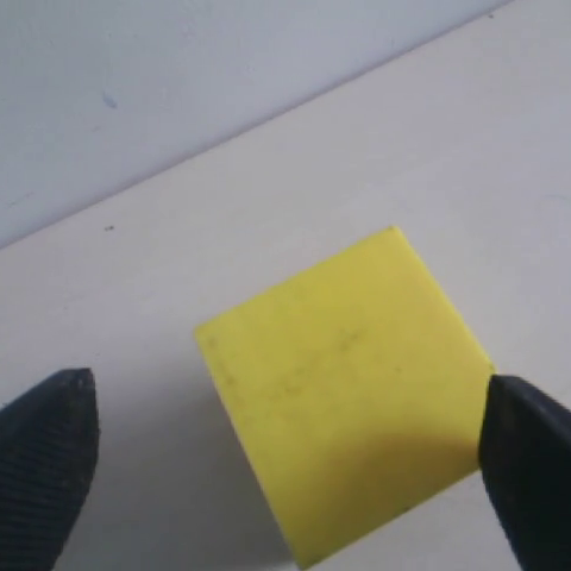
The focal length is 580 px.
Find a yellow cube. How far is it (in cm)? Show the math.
Pixel: (349, 371)
Edge pixels: (296, 276), (415, 504)
Size in the image = sqrt((415 - 296)**2 + (504 - 276)**2) = 257 px
True size ~ 5.8 cm
Distance = focal length * true size / size in the image = 580 * 5.8 / 257 = 13.1 cm
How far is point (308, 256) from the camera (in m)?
0.21
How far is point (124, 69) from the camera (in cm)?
18.1
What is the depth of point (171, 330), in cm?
20.8
